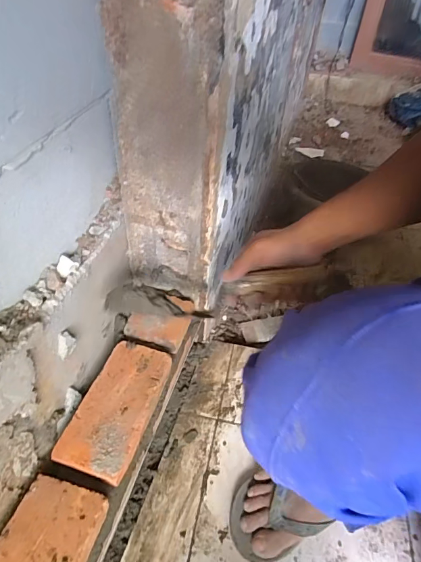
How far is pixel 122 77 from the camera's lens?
44.9 cm

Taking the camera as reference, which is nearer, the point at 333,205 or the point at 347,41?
the point at 333,205

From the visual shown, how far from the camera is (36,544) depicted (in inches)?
15.67

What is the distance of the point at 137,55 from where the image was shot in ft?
1.417

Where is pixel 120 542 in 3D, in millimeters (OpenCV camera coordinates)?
(-123, 359, 513)

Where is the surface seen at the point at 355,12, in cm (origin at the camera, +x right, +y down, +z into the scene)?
(67.2, -124.2, 182.4)

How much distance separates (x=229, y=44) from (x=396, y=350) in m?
0.375

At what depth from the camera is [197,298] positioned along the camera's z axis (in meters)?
0.672

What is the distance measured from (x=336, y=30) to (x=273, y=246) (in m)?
1.848

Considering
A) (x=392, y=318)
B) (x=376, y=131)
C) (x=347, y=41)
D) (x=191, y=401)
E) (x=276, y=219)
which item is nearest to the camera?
(x=392, y=318)

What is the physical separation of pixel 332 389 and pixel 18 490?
42.1 centimetres

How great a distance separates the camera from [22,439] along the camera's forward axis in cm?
43.3

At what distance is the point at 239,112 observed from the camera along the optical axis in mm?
564

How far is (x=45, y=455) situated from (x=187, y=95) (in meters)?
0.477

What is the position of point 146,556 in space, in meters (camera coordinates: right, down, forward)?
(-0.086, 0.370, 0.503)

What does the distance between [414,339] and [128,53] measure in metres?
0.411

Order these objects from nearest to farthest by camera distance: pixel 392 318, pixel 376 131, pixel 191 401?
pixel 392 318, pixel 191 401, pixel 376 131

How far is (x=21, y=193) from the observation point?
1.323 ft

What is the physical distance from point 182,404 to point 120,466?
0.212 m

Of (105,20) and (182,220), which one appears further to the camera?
(182,220)

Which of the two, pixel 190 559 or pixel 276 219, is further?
pixel 276 219

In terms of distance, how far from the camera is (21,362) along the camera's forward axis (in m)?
0.400

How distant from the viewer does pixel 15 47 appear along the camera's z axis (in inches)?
14.01
